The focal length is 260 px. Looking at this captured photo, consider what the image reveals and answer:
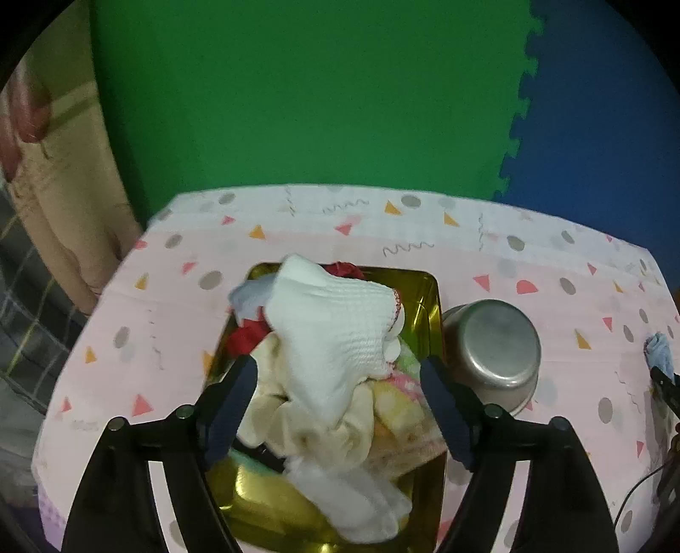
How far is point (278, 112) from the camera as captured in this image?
1.085 feet

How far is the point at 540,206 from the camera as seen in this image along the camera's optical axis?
35.5 centimetres

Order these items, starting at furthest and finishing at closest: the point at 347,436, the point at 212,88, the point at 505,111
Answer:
the point at 212,88 → the point at 505,111 → the point at 347,436

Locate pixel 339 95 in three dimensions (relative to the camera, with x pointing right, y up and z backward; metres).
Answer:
(0.002, 0.275, -0.301)

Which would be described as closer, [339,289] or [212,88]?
[339,289]

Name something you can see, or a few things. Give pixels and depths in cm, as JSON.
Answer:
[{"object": "gold rectangular tray", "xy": [425, 294], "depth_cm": 23.3}, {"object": "white waffle-weave cloth", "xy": [336, 336], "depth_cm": 13.4}]

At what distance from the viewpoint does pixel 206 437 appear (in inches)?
2.41

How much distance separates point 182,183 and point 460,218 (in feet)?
1.731

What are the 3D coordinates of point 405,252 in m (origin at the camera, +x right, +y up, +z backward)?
(0.081, 0.043, -0.309)

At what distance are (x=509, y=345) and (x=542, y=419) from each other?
94mm

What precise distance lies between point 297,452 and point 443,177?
1.351 ft

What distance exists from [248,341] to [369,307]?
3.06 inches

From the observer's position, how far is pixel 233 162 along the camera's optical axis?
405mm

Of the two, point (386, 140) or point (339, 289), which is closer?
point (339, 289)

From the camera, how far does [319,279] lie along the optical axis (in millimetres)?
150

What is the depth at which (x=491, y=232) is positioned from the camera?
0.326m

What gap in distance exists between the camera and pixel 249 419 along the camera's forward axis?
0.131 m

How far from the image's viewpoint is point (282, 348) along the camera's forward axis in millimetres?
136
